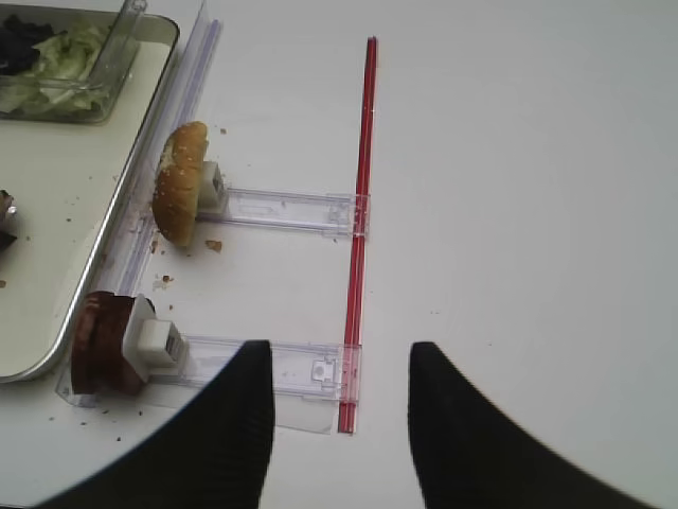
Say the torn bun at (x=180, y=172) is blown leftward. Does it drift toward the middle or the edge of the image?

the edge

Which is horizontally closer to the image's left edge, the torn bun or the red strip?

the torn bun

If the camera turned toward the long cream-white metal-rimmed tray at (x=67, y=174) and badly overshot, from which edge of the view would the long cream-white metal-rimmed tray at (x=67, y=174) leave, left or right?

right

